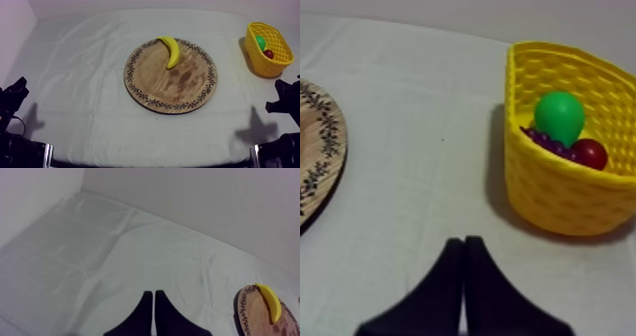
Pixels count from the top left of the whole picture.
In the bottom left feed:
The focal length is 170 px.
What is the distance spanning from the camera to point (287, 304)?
1.582 ft

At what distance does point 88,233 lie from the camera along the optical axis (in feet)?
1.543

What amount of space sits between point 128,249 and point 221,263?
317 millimetres

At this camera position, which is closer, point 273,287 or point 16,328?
point 16,328

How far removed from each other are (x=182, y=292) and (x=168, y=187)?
0.403m

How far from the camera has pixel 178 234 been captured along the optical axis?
1.995 feet

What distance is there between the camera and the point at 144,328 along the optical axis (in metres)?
0.070

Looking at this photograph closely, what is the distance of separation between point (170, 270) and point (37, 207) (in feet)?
1.437

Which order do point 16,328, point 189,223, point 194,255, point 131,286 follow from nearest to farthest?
point 16,328, point 131,286, point 194,255, point 189,223

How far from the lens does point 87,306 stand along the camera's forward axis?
0.296 m

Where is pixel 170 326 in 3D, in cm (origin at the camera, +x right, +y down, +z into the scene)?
(0.9, 3.2, 7.2)

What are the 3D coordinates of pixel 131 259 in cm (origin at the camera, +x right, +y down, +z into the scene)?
(-4.8, 1.5, 43.5)

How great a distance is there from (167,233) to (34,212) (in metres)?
0.442

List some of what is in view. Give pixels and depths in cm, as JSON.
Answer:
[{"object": "banana", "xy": [271, 302], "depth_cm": 41.3}]

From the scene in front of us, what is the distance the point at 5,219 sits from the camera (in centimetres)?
31.4

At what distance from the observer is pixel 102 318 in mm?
287

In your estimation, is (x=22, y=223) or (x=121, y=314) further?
(x=22, y=223)

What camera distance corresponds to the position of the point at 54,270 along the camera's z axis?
0.336 meters
